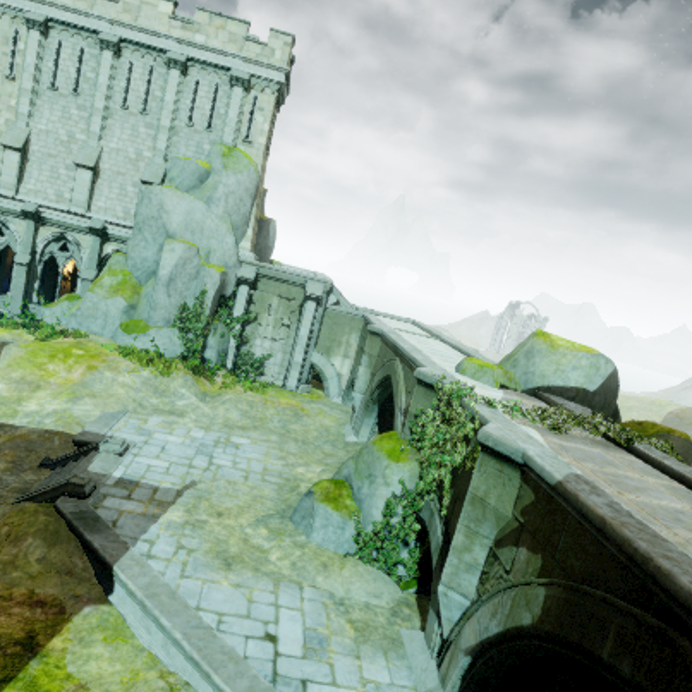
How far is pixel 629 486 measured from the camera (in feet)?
30.9

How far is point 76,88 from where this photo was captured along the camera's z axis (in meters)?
26.4

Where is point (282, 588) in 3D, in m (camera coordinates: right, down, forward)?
(-1.43, 5.40, 12.10)

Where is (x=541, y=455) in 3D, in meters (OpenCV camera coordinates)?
(3.14, 1.78, 8.99)

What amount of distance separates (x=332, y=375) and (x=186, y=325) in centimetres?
816

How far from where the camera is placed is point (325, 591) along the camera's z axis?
12.4m

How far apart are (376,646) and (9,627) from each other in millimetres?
7113

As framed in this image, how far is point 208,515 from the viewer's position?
1432cm

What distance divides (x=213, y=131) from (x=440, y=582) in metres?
24.1

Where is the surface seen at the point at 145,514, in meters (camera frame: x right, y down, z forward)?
(-5.08, 4.25, 13.56)

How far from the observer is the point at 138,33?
25.9 metres

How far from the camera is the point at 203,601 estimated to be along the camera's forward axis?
10934mm

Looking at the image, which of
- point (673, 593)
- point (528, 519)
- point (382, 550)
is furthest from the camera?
point (382, 550)

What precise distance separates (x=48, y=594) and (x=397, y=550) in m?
7.79

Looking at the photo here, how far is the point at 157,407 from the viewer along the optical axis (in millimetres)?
21366

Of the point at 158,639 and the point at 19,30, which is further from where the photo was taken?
the point at 19,30

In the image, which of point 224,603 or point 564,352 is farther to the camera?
point 564,352

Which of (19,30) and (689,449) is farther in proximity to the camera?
(19,30)

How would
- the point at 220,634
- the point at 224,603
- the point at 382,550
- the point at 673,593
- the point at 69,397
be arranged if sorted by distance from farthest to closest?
the point at 69,397 → the point at 382,550 → the point at 224,603 → the point at 220,634 → the point at 673,593

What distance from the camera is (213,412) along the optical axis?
2229 centimetres

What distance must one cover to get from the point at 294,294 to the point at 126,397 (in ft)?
34.2

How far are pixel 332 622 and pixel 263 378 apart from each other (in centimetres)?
1819

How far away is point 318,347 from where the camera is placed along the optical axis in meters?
29.2
